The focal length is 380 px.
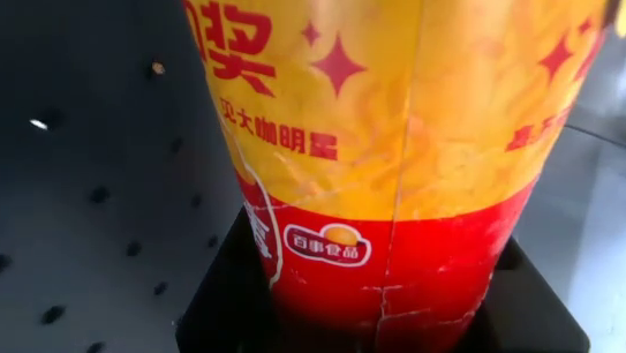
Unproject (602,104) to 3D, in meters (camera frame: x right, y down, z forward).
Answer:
(0.293, -0.073, 0.366)

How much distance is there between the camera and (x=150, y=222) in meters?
0.115

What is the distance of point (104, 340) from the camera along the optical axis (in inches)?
4.64

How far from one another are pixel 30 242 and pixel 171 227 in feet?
0.131

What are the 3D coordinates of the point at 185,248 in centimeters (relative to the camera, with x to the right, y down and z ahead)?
(-4.4, 2.5, 13.2)

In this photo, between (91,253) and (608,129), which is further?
(608,129)

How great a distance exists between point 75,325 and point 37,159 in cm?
5.2

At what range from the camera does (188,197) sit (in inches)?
4.86

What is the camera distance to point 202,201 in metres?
0.130

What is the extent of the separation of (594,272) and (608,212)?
2.33 inches

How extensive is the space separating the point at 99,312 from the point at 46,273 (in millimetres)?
24

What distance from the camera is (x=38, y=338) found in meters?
0.098

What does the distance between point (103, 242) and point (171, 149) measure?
31 millimetres

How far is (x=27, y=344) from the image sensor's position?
0.315ft

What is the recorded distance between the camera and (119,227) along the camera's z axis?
0.347 ft

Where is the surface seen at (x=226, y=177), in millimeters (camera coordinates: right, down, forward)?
(-30, 0, 135)

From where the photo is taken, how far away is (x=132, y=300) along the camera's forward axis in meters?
0.120

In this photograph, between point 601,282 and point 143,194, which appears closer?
point 143,194

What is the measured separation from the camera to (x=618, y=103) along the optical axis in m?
0.366

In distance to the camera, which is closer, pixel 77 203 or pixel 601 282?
pixel 77 203

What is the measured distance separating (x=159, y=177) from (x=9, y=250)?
0.124 feet
